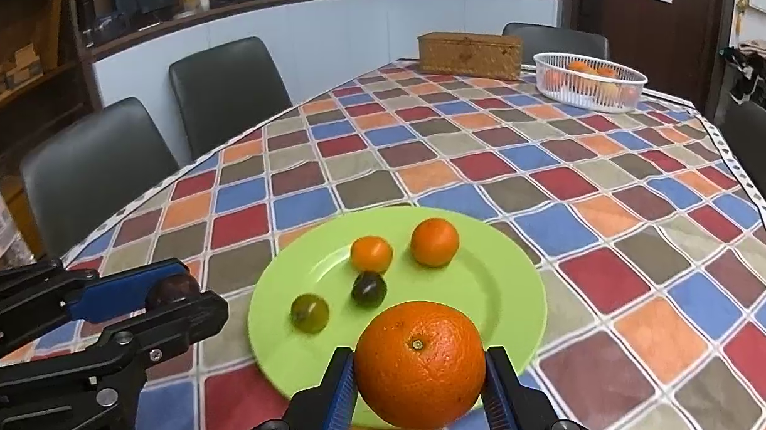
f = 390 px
Q1. In a depth map where nearer surfaces are rendered brighter, which of the orange fruit located at (418, 356) or the green fruit located at (310, 311) would appear darker?
A1. The green fruit

Q2. If the orange fruit located at (418, 356) gets picked up only if it is not farther from the camera than the green fruit located at (310, 311), does the orange fruit located at (418, 356) get picked up?
A2. Yes

